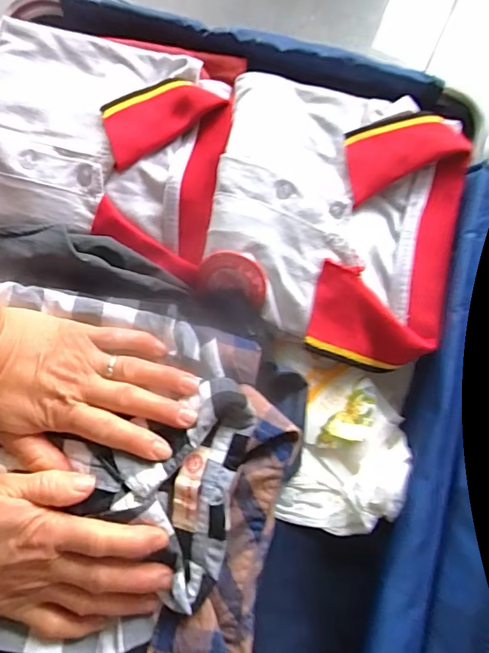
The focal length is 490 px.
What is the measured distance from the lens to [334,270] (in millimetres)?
384

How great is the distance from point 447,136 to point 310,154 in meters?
0.116

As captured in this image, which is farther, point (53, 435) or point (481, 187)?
point (481, 187)

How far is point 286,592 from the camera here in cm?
37.8

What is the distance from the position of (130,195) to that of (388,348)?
0.781ft

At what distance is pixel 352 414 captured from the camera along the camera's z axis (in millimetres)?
397

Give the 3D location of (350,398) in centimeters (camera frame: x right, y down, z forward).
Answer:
(8.7, 5.9, 39.9)

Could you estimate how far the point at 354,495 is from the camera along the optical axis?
0.377 meters

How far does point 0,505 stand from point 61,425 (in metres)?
0.056

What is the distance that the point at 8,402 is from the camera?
0.994 ft

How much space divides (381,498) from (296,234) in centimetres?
21.3

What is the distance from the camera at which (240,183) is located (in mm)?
365

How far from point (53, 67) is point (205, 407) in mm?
299

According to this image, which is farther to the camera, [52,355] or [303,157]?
[303,157]

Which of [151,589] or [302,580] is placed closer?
[151,589]

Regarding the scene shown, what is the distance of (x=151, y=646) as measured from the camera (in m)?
0.313

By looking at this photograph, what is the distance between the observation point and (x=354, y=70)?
0.416 meters

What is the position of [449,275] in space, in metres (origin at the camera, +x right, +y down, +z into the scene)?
(0.168, -0.042, 0.399)

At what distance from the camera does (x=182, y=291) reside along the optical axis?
14.86 inches

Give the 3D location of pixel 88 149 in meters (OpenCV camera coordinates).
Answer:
(-0.122, -0.138, 0.380)

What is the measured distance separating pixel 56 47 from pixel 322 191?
242mm
